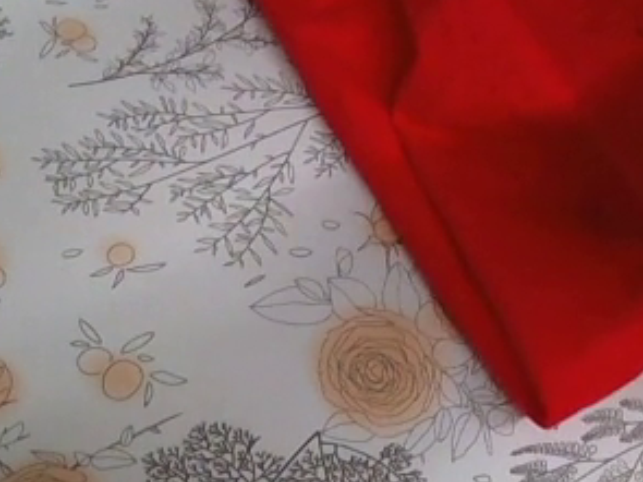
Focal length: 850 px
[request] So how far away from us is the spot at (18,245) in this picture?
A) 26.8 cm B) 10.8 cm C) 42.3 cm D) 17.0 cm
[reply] A
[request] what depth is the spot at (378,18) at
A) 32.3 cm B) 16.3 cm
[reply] A
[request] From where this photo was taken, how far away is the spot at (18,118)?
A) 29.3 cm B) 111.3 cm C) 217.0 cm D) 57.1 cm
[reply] A
